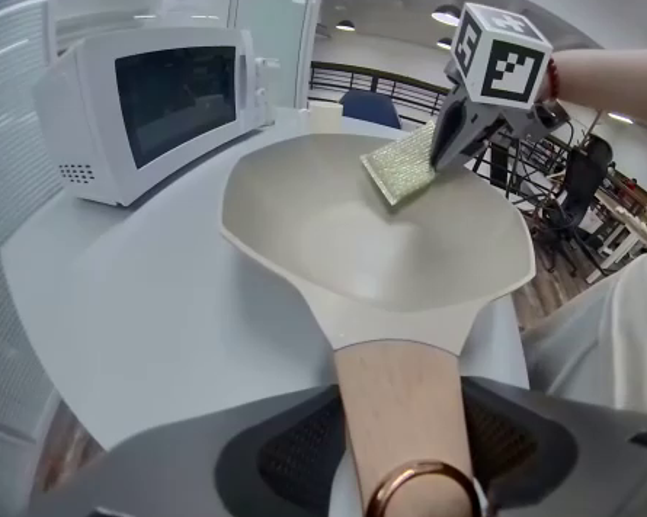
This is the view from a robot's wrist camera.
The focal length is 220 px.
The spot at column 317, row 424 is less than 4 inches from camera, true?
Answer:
Yes.
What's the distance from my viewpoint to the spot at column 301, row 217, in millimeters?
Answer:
Estimated at 232 millimeters.
